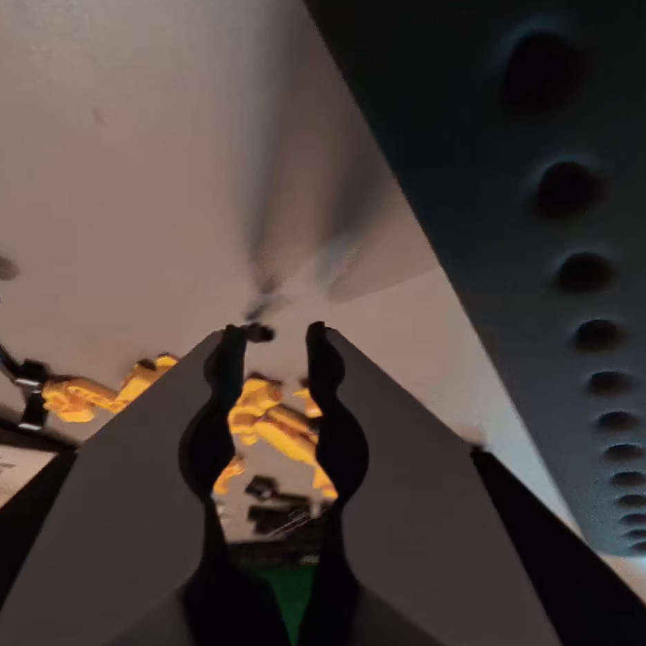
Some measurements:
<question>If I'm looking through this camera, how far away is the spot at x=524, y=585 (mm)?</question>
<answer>It's about 71 millimetres away.</answer>
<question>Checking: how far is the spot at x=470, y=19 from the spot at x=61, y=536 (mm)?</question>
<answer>Roughly 87 millimetres.</answer>
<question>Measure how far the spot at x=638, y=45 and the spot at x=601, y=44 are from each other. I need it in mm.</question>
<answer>4 millimetres</answer>
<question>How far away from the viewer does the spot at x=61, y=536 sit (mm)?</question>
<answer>It's roughly 73 millimetres from the lens.</answer>
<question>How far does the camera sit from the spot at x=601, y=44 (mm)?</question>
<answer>The camera is 79 millimetres from the spot at x=601, y=44.</answer>
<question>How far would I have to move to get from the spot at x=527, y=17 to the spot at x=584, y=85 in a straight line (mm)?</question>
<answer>13 millimetres or so.</answer>
